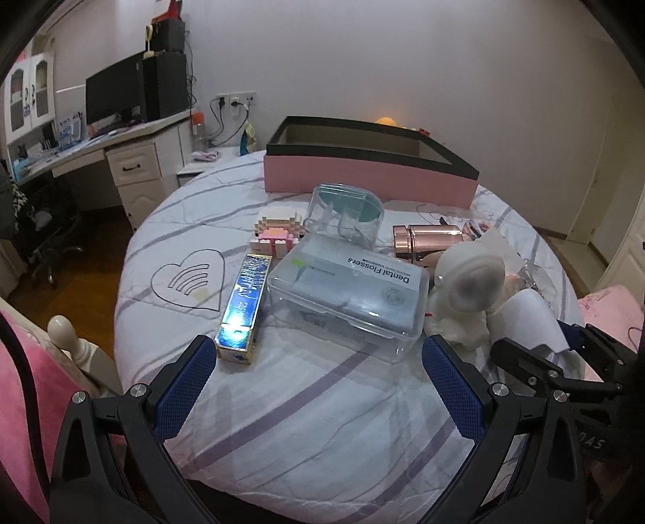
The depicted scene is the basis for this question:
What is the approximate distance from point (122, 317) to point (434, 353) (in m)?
0.19

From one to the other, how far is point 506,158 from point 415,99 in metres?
0.90

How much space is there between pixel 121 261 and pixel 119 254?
0.270 feet

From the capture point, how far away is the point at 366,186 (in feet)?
0.91

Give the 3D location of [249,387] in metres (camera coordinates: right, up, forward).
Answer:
(-0.034, -0.062, 0.113)

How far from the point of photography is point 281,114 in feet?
3.98

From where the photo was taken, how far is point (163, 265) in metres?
0.17

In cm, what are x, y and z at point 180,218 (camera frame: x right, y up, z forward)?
(-14.0, 4.9, 22.5)

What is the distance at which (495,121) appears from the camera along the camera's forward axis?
1175 millimetres

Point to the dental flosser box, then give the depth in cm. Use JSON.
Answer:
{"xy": [347, 290], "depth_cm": 13.0}

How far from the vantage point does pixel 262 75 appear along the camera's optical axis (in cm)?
104.1

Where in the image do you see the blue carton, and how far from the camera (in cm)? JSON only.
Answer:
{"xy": [244, 306], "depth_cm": 13.8}

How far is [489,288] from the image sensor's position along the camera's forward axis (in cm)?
10.9

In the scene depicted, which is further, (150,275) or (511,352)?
(150,275)

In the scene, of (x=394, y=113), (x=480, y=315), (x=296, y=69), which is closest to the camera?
(x=480, y=315)

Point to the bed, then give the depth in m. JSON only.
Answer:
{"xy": [323, 423], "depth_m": 0.101}

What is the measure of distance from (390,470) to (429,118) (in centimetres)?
165.9

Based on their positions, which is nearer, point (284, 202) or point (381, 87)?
point (284, 202)

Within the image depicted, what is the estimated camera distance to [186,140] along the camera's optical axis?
1.07 m

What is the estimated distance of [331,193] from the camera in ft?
0.52
